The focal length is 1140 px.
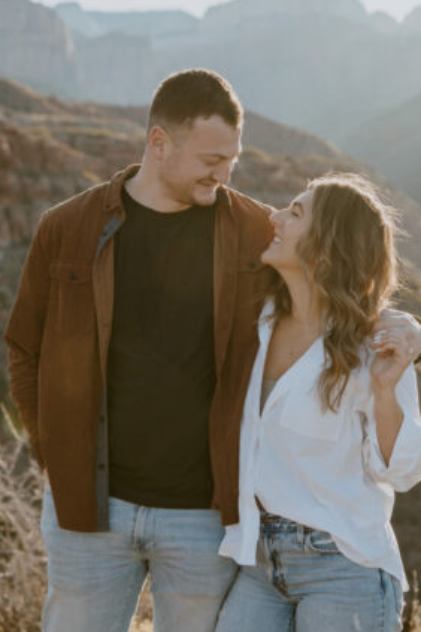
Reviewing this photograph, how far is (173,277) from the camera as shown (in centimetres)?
316

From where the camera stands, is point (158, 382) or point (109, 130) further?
point (109, 130)

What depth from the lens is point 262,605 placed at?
2.89 meters

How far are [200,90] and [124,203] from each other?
0.41 m

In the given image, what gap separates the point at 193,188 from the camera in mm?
3105

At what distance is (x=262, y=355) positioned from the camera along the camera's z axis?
305 centimetres

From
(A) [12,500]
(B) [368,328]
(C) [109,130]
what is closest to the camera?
(B) [368,328]

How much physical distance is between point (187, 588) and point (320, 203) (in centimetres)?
108

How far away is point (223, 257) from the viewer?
10.3 ft

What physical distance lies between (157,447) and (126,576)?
1.24 ft

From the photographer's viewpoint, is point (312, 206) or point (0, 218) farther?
point (0, 218)

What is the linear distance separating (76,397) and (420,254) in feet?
182

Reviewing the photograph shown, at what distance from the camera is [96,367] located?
3118 millimetres

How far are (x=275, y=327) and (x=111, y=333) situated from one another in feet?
1.48

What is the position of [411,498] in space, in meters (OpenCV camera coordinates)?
(4.54, 4.16, 26.01)

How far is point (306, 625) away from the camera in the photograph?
9.26 feet

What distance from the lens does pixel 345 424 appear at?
2.84 metres

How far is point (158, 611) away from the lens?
3.14 meters

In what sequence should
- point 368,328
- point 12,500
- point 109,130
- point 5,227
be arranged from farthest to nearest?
point 109,130 > point 5,227 > point 12,500 > point 368,328

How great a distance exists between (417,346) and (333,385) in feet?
0.75

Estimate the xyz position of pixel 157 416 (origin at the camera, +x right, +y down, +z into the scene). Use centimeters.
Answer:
(-14, 27, 309)

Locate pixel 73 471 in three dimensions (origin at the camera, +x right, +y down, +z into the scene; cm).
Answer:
(-37, 42, 304)
